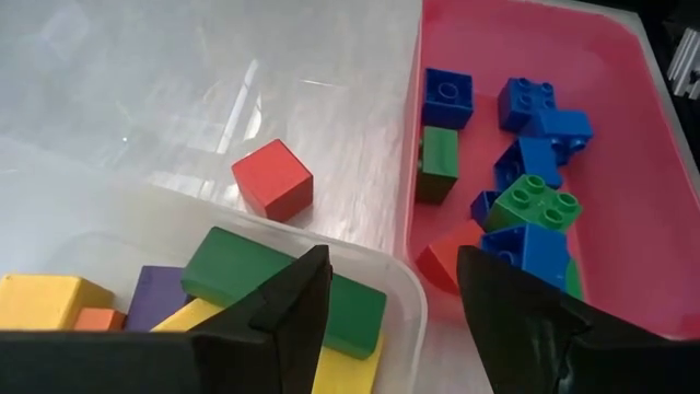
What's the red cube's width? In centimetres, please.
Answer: 3.6
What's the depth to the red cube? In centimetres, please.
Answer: 17.8
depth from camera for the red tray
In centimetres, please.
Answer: 17.4
